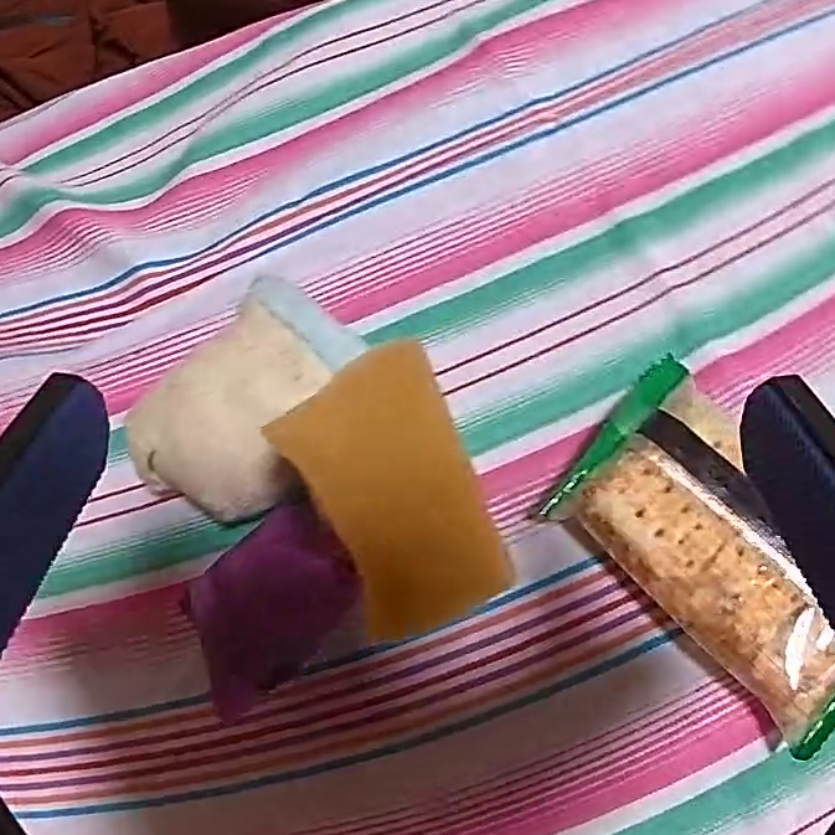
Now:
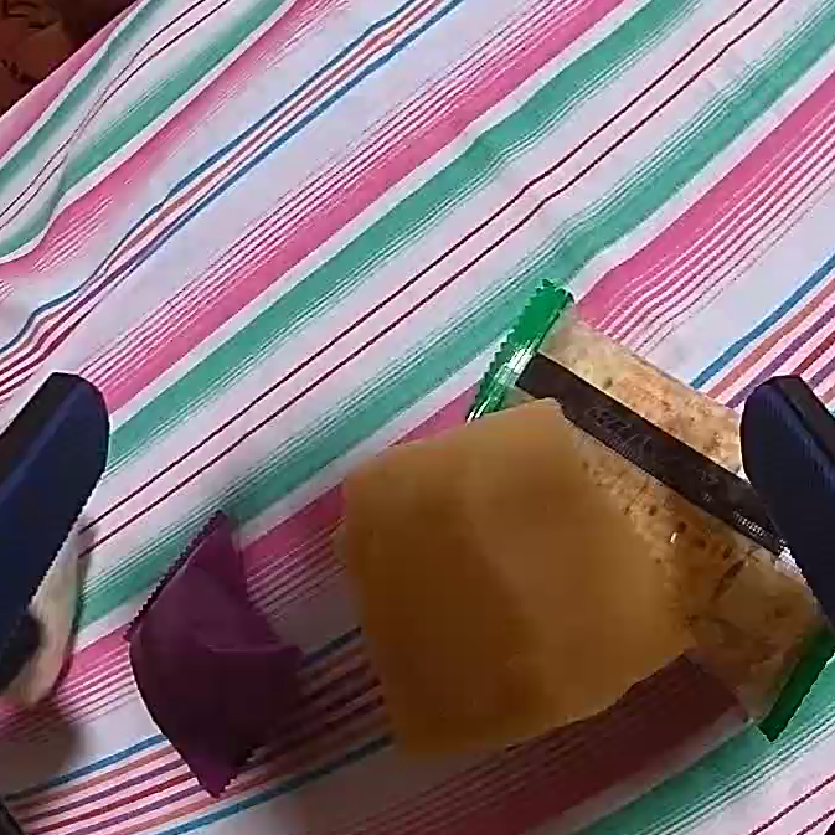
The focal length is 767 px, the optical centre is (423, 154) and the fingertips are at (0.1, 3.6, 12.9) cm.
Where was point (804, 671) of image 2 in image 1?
out of view
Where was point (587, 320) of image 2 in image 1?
[702, 391]
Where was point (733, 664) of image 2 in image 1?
[782, 691]
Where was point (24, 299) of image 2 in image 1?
[126, 251]
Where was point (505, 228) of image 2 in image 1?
[632, 304]
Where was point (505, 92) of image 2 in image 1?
[648, 190]
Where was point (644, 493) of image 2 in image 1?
[737, 537]
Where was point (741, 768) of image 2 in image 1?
[764, 790]
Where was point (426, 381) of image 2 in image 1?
[541, 417]
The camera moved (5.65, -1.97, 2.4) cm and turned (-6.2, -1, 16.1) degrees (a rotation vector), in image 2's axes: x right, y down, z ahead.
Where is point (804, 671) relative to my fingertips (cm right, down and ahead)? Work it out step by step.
Match in image 1: out of view, so can't triangulate
Depth by eye ~ 11.5 cm
Right of the camera ~ 7.8 cm
Down from the camera ~ 10.5 cm
From the fingertips = (right, down, depth) - fingertips = (7.8, 10.5, 11.5) - (0.1, 3.6, 12.9) = (7.7, 6.9, -1.4) cm
Between the fingers? no
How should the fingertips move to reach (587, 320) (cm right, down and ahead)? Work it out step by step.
Match in image 1: (702, 391)
Lens distortion: too large to triangulate
Depth by eye ~ 18.2 cm
Right of the camera ~ 4.0 cm
Down from the camera ~ 4.1 cm
From the fingertips = (right, down, depth) - fingertips = (4.0, 4.1, 18.2) - (0.1, 3.6, 12.9) = (3.9, 0.5, 5.3) cm
Between the fingers? no
